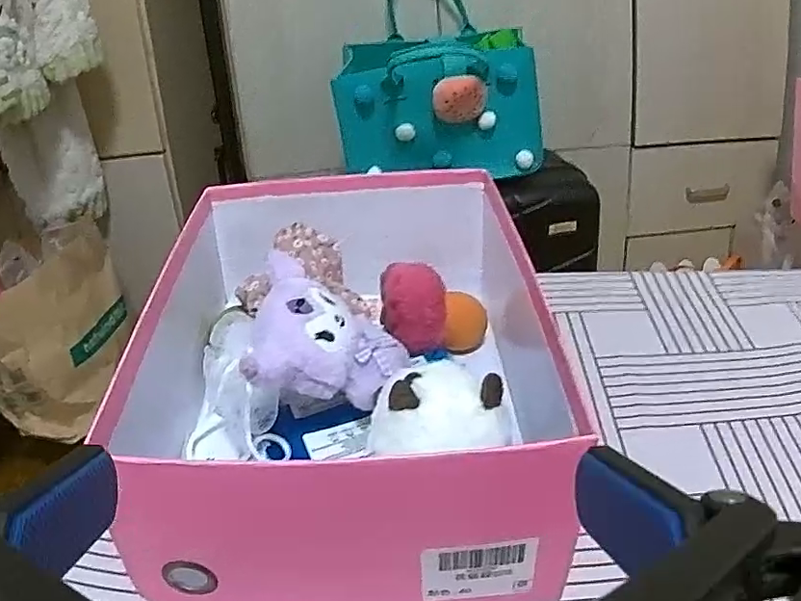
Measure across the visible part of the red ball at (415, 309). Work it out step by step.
True size ≈ 3.9 cm
Opposite edges: (382, 309), (446, 309)
Size in pixels = 446 − 382 = 64 px
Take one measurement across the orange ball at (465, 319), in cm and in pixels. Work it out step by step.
True size ≈ 4.0 cm
Opposite edges: (464, 354), (467, 293)
Size in pixels = √((467 − 464)² + (354 − 293)²) = 61 px
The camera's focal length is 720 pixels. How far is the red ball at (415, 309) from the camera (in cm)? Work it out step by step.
Distance from the camera = focal length × true size ÷ size in pixels = 720 × 3.9 ÷ 64 = 43.9 cm
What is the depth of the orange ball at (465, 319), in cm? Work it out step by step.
Distance from the camera = focal length × true size ÷ size in pixels = 720 × 4.0 ÷ 61 = 47.2 cm
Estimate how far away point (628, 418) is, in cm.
40.6
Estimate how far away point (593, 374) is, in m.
0.448
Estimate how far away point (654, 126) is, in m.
1.187
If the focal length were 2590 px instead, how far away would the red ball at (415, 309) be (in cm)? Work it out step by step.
Distance from the camera = focal length × true size ÷ size in pixels = 2590 × 3.9 ÷ 64 = 157.8 cm
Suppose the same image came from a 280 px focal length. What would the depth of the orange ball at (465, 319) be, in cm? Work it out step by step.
Distance from the camera = focal length × true size ÷ size in pixels = 280 × 4.0 ÷ 61 = 18.4 cm
